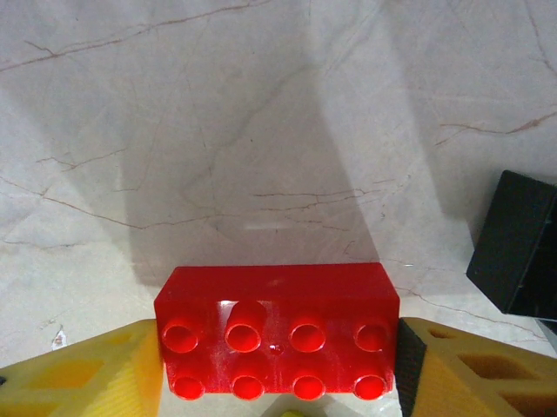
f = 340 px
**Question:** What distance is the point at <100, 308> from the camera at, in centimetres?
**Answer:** About 11.2 centimetres.

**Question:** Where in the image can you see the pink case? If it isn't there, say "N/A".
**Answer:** N/A

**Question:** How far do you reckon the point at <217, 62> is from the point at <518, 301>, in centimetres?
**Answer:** 9.4 centimetres

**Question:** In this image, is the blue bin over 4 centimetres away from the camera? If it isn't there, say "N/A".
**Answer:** N/A

